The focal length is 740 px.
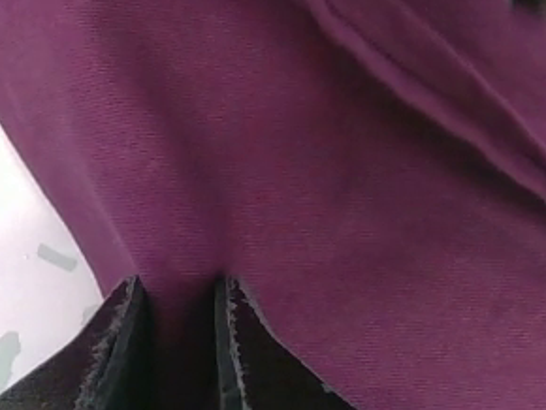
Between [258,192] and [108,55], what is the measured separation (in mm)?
45

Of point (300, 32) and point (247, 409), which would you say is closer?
point (247, 409)

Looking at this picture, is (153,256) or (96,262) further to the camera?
(96,262)

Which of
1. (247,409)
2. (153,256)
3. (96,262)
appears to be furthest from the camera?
(96,262)

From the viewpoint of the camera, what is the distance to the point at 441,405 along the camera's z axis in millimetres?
177

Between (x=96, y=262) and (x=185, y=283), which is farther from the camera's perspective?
(x=96, y=262)

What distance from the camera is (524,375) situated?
18.2cm

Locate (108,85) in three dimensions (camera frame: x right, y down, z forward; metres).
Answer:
(-0.034, -0.025, 0.150)

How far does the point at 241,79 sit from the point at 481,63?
0.056 m

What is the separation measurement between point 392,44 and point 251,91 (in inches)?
1.34

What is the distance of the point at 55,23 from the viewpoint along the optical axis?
151 mm

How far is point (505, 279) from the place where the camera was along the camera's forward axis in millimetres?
181

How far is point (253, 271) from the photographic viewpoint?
165 millimetres

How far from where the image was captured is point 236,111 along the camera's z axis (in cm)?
16.2

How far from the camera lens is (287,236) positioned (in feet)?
0.551

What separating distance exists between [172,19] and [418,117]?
61 millimetres

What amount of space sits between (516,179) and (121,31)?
0.320 ft

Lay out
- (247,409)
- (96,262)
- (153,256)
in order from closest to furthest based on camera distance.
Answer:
(247,409), (153,256), (96,262)

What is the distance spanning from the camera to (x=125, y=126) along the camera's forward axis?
0.150 metres

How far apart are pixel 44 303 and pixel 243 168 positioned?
6.4 cm

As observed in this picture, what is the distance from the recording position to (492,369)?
0.592 ft

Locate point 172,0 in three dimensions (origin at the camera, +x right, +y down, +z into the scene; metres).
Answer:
(-0.022, -0.044, 0.156)

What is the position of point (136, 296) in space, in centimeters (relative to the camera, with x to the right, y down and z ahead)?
(-2.5, 1.6, 13.2)
